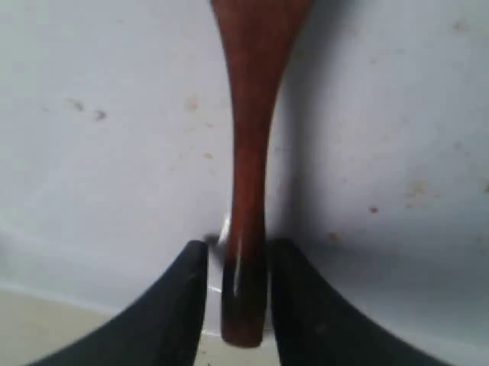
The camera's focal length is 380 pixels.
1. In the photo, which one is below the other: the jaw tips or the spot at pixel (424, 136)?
The jaw tips
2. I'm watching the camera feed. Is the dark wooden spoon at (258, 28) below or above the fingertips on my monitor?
Above
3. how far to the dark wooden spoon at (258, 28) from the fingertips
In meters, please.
Approx. 0.08m
